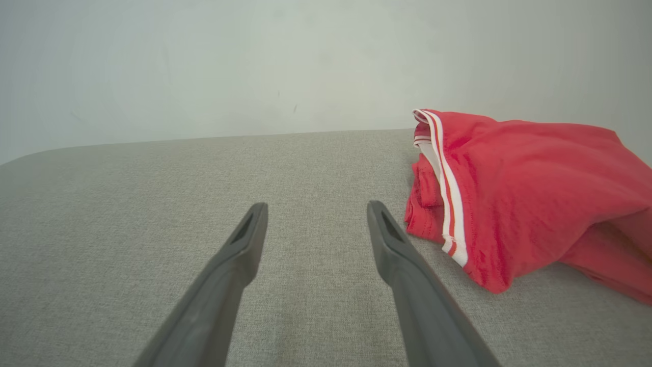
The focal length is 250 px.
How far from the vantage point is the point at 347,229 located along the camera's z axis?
8.45 inches

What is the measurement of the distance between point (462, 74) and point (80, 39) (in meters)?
0.769

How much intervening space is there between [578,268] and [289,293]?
201 millimetres

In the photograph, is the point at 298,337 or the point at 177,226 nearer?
the point at 298,337

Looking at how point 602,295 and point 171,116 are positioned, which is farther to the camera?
point 171,116

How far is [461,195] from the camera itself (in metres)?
0.177

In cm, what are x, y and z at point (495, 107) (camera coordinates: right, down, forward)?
(34.3, -15.3, 49.5)

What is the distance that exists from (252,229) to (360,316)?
11.0 centimetres

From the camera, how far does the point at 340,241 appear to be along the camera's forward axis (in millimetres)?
204

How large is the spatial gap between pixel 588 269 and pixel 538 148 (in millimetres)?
85

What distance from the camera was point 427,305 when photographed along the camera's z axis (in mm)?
66

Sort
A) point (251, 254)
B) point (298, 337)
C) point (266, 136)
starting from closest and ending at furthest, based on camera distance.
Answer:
point (251, 254), point (298, 337), point (266, 136)

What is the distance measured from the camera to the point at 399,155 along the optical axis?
309mm

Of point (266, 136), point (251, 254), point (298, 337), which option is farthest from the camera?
point (266, 136)

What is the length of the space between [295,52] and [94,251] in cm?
43.3

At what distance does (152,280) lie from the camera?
183 mm

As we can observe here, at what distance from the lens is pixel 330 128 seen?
1.842 ft

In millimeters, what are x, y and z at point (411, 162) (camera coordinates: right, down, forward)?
(102, -24, 295)

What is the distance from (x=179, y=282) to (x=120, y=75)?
571 mm

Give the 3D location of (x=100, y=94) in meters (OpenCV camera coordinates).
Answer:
(-0.515, -0.205, 0.554)

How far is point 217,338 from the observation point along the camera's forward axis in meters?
0.062

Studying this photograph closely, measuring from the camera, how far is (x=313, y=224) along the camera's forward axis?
0.724 ft

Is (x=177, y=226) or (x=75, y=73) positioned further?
(x=75, y=73)
